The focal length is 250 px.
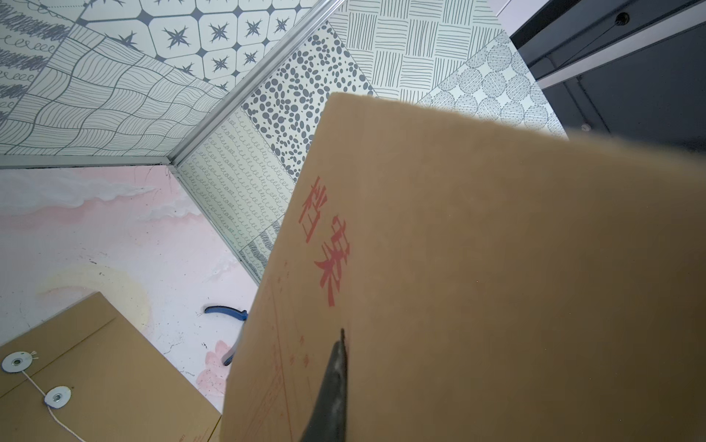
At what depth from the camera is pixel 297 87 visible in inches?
28.45

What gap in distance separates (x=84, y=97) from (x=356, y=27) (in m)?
0.614

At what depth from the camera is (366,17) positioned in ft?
2.197

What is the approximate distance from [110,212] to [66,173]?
0.095 meters

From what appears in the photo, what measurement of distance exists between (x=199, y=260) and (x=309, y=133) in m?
0.439

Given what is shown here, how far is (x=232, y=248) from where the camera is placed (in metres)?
0.839

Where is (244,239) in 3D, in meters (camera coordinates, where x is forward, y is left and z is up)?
(0.829, 0.345, -0.077)

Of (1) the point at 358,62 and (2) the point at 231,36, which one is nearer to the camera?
(2) the point at 231,36

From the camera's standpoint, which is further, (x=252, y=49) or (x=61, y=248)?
(x=252, y=49)

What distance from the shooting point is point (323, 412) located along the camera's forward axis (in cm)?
6.3

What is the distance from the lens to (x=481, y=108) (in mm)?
669

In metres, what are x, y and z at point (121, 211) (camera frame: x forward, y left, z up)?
(0.527, 0.483, 0.007)

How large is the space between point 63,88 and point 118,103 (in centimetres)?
9.4

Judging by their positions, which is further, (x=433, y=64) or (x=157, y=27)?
(x=433, y=64)

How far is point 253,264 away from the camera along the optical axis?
0.842 metres

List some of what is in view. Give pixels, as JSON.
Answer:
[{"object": "file bag", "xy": [458, 267]}]

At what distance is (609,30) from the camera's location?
2252 mm

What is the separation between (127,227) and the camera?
0.520m
